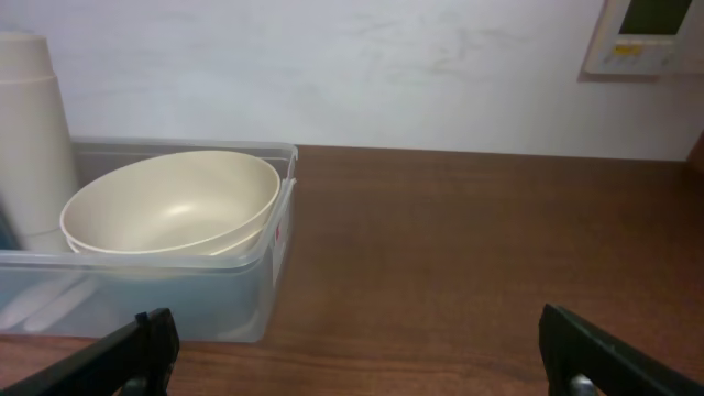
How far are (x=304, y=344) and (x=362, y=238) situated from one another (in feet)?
0.487

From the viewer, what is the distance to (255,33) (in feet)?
1.804

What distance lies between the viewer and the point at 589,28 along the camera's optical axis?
517mm

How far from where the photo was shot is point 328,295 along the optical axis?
1.073 feet

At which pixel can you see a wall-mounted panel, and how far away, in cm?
(649, 32), 50.2 cm

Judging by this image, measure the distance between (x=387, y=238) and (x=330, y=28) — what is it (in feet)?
1.120

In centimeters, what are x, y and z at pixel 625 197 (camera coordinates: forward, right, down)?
(50.0, 39.1, 0.1)

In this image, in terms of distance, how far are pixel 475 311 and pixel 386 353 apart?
9.4cm

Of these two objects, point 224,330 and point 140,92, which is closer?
point 224,330

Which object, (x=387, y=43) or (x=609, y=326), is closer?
(x=609, y=326)

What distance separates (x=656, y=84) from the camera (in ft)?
1.807

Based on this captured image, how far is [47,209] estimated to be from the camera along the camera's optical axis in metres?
0.324

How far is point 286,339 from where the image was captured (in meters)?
0.285

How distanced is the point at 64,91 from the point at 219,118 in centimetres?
26.8

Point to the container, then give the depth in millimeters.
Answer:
(220,297), 244 millimeters

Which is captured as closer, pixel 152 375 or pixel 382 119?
pixel 152 375

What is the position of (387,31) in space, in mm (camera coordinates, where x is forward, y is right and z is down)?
(540, 59, -251)

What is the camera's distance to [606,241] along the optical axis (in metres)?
0.410

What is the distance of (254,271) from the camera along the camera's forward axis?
23.6cm
